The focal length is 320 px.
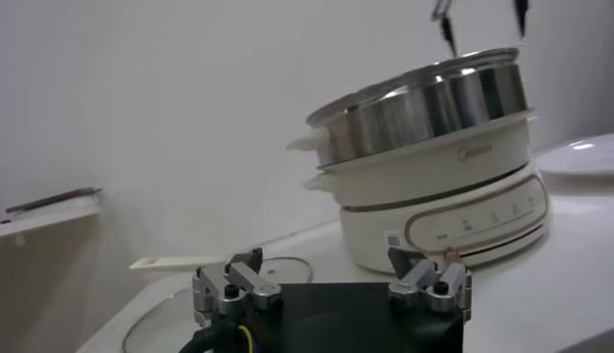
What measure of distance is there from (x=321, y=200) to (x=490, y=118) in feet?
1.667

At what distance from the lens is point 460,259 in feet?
1.092

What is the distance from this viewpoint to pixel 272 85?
2.497ft

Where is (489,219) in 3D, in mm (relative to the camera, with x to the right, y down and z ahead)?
(189, 42, 330)

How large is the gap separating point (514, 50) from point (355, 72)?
1.514 feet

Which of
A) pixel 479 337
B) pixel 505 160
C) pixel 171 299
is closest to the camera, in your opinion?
pixel 479 337

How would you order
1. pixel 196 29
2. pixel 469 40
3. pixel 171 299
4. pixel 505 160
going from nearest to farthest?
pixel 505 160, pixel 171 299, pixel 196 29, pixel 469 40

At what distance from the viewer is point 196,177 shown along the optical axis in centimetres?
76.0

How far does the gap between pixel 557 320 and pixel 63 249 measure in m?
0.926

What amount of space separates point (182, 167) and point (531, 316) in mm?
712

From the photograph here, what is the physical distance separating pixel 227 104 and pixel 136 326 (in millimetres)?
493

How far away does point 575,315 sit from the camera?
240mm

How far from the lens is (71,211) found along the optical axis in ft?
2.218

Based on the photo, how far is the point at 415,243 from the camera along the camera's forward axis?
351 mm

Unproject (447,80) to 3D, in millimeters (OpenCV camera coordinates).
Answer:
(144, -104, 329)

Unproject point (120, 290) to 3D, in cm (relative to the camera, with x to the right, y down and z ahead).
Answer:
(-46.3, 27.0, 76.3)

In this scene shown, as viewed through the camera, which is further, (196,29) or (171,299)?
(196,29)

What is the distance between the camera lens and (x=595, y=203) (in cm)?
42.3

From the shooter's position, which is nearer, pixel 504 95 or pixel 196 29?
pixel 504 95

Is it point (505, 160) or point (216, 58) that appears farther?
point (216, 58)

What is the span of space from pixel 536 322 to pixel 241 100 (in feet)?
2.249

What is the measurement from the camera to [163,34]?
0.720 metres

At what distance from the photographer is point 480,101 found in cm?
33.1
